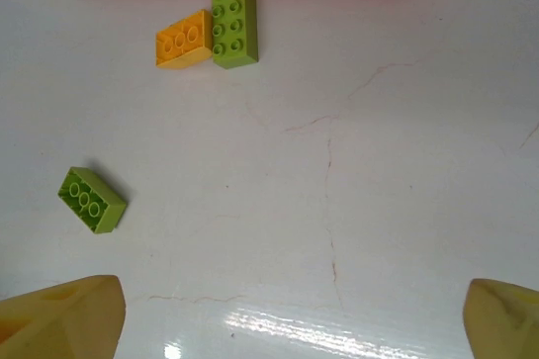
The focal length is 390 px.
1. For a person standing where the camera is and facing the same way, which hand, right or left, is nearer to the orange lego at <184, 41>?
Left.
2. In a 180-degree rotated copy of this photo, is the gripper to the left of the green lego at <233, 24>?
Yes.
